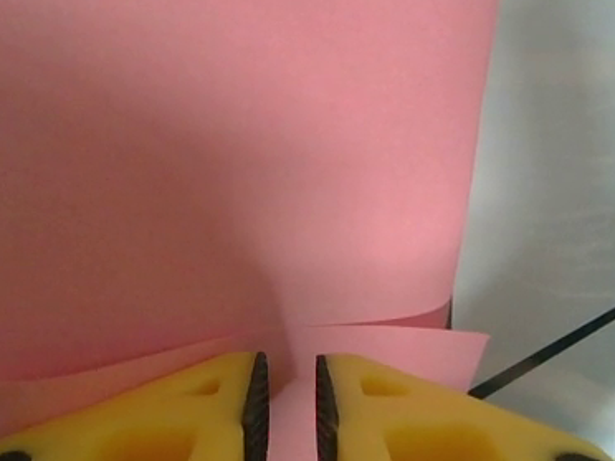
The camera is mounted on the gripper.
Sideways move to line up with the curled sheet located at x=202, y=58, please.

0.012 metres left

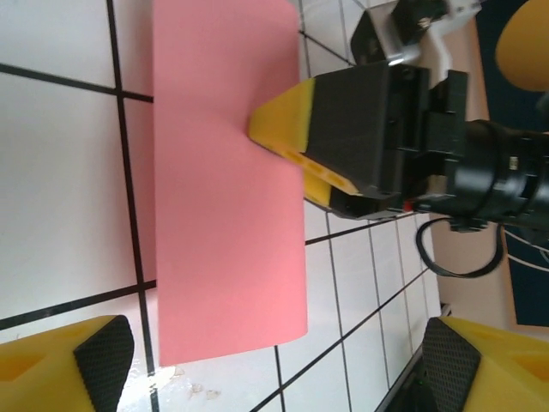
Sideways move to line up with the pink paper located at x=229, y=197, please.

0.023 metres left

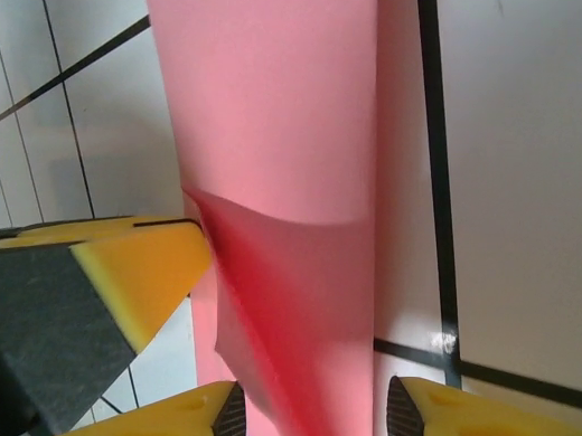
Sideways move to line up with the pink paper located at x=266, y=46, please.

0.013 metres left

